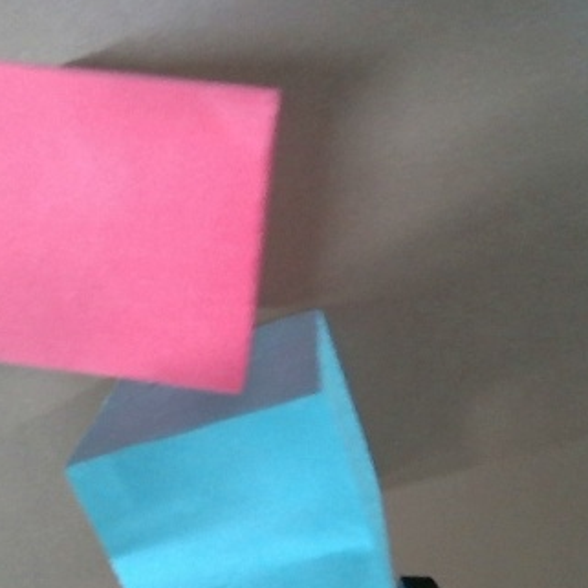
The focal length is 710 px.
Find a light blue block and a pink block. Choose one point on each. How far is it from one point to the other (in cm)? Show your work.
Light blue block: at (233, 506), depth ≈ 15.8 cm
Pink block: at (114, 189), depth ≈ 13.4 cm
Offset across the image ≈ 6.9 cm
Depth offset = 15.8 - 13.4 = 2.4 cm
Total distance = √(offset across the image² + depth offset²) = √(6.9² + 2.4²) = 7.3 cm
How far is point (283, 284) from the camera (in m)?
0.199
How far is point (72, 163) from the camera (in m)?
0.133
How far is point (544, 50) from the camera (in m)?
0.172
